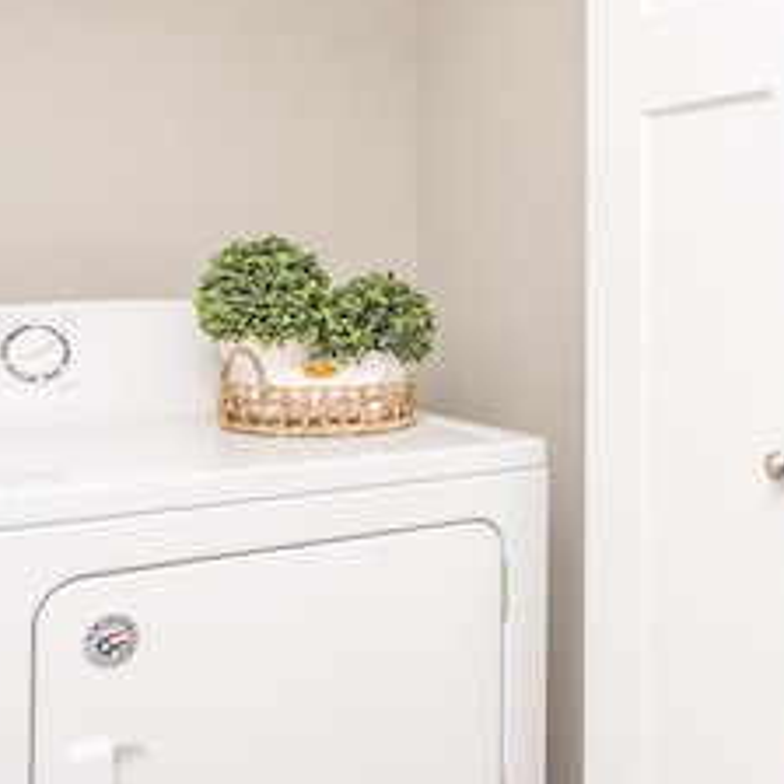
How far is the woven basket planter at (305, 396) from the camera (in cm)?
158.6
